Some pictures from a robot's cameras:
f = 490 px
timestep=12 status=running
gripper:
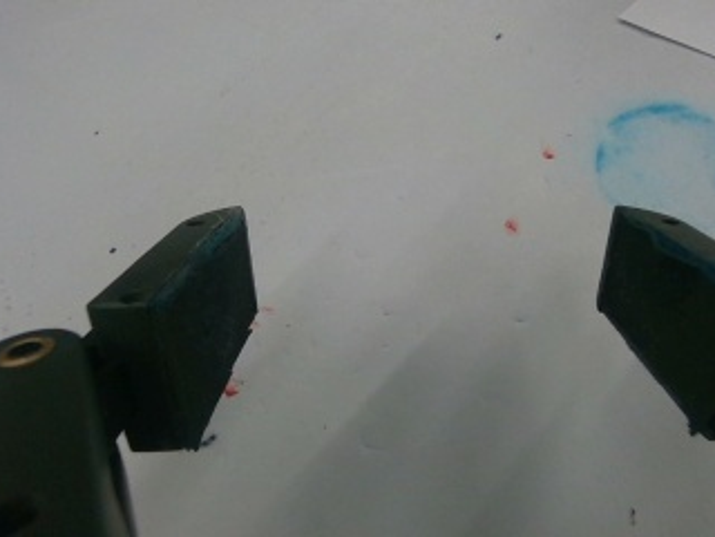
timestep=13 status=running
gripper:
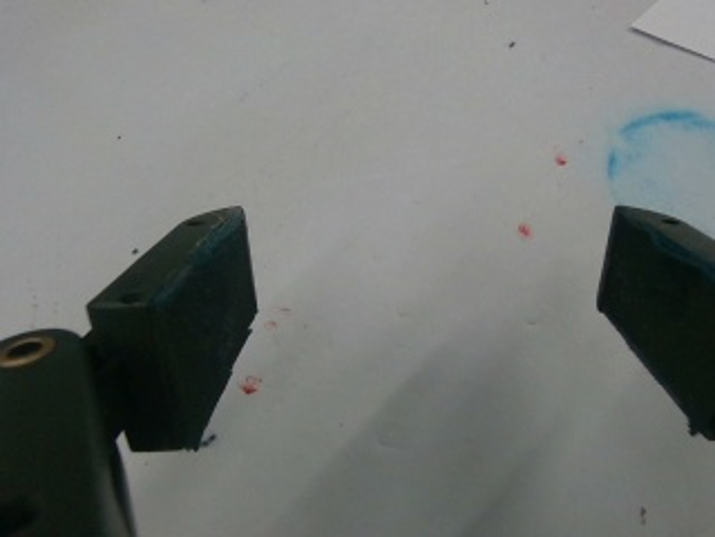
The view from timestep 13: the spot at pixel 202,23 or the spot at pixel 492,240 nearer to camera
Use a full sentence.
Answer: Comparing the spot at pixel 202,23 with the spot at pixel 492,240, the nearer to the camera is the spot at pixel 492,240.
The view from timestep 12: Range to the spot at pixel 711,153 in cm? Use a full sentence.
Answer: The picture puts the spot at pixel 711,153 at a depth of 13.5cm.
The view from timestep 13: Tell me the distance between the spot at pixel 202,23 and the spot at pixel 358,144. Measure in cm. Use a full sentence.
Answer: The straight-line distance between the spot at pixel 202,23 and the spot at pixel 358,144 is 12.5cm.
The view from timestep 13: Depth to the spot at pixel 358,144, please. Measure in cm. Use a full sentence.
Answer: The camera sees the spot at pixel 358,144 at a depth of 17.7cm.
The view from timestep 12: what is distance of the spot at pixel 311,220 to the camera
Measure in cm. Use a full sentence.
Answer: The spot at pixel 311,220 appears at a camera distance of 15.9cm.
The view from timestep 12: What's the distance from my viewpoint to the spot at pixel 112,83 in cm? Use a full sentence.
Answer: The depth of the spot at pixel 112,83 is 22.3cm.
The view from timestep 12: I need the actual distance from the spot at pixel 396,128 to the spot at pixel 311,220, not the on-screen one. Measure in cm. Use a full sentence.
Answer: A string stretched from the spot at pixel 396,128 to the spot at pixel 311,220 would measure 4.5cm.
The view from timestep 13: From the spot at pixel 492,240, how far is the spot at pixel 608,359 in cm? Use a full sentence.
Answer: The actual distance between the spot at pixel 492,240 and the spot at pixel 608,359 is close to 4.7cm.
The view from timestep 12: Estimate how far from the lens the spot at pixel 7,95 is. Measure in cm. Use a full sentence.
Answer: Relative to the camera, the spot at pixel 7,95 sits at a depth of 23.7cm.
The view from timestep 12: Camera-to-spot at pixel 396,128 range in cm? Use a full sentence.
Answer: In camera coordinates, the spot at pixel 396,128 has a depth of 16.9cm.
